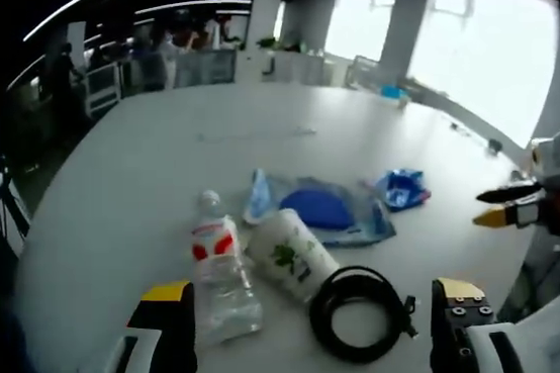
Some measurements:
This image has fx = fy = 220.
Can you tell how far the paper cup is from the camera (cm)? 19.8 cm
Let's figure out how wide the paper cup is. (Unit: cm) 8.7 cm
